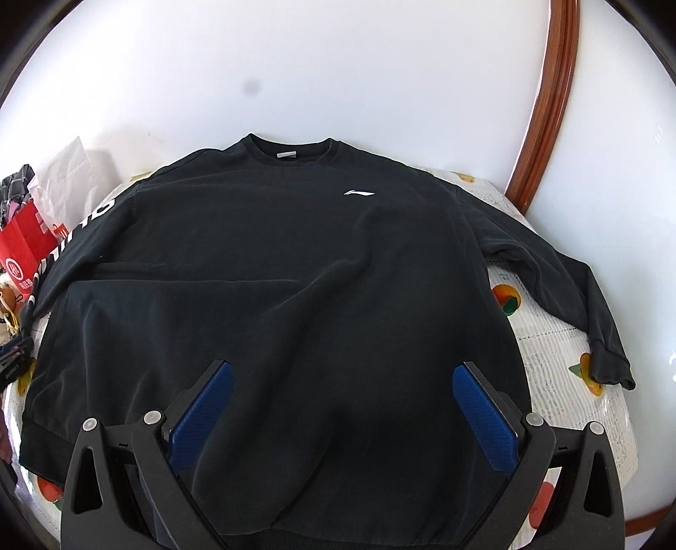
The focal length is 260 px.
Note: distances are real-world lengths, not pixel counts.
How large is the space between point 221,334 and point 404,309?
6.09 inches

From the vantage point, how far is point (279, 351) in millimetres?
183

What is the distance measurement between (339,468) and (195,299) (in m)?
0.180

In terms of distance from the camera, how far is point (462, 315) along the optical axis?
0.736ft

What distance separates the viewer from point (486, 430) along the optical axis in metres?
0.078

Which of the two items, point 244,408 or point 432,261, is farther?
point 432,261

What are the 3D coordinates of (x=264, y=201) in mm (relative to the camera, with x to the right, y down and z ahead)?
(-108, -120, 329)

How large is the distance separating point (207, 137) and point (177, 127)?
0.078 meters

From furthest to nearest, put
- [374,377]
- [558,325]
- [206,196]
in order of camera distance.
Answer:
[206,196] > [558,325] > [374,377]

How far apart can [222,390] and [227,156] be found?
45.8 cm

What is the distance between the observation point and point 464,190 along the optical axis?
0.410m

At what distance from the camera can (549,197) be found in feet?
1.476

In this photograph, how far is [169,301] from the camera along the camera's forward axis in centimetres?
20.2

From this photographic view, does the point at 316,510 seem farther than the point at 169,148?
No

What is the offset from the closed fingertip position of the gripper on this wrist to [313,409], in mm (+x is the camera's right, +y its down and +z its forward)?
(-21, 41, 30)

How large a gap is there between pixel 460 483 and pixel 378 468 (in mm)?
60

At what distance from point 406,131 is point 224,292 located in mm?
464

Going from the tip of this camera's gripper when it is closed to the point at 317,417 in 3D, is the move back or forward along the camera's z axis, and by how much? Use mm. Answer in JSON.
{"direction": "forward", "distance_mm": 26}

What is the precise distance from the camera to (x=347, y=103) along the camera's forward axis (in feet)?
1.328

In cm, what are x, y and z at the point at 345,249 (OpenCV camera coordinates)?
(0.1, -4.4, 27.8)

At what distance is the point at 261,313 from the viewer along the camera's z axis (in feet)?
0.679

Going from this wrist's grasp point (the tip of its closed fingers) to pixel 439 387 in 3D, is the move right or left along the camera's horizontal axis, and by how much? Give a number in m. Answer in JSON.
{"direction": "right", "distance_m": 0.070}

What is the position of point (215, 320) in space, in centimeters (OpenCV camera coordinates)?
(-10.6, 2.4, 19.7)

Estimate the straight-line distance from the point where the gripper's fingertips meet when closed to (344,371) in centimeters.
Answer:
5.5

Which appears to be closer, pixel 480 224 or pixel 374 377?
pixel 374 377

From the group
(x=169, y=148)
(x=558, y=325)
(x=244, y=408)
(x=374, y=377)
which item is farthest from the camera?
(x=169, y=148)

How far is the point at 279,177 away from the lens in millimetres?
388
